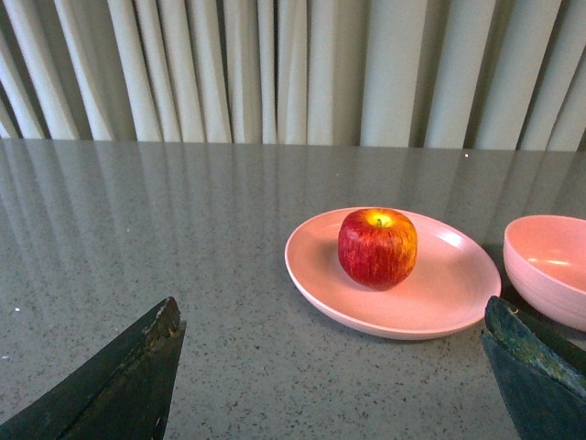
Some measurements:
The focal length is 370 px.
Work out how far the gripper fingertips are from the apple. Answer in a sentence.
The apple is located 20.8 centimeters from the end effector's fingertips.
Which way should the end effector shift to line up with the plate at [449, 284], left or right? Answer in a sentence.
Relative to the end effector, the plate falls on the right.
How far should the end effector advance along its axis to be level with the plate? Answer in a sentence.
The gripper's remaining advance to be level with the plate is 18.9 centimeters.
